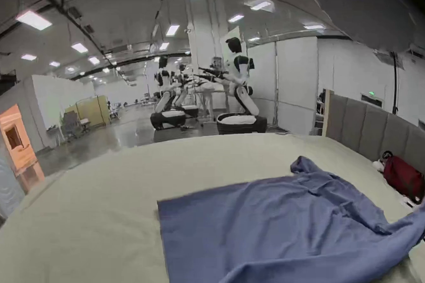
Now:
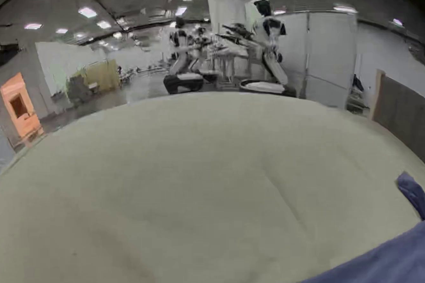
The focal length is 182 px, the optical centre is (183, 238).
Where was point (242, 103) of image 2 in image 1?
[208, 149]
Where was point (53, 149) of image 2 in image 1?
[79, 184]
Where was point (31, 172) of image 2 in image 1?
[67, 199]
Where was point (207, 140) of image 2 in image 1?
[181, 181]
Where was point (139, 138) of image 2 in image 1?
[143, 180]
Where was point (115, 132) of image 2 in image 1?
[126, 175]
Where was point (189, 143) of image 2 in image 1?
[171, 183]
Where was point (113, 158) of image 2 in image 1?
[130, 192]
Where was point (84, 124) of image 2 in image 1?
[97, 166]
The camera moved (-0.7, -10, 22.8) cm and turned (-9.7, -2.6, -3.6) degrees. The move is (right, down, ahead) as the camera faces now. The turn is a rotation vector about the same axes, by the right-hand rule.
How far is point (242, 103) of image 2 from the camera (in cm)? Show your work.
In image 1: (208, 149)
Lens distortion: too large to triangulate
Estimated depth ≈ 43.3 cm
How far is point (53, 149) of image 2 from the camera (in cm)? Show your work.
In image 1: (79, 184)
Lens distortion: too large to triangulate
Estimated depth ≈ 39.9 cm
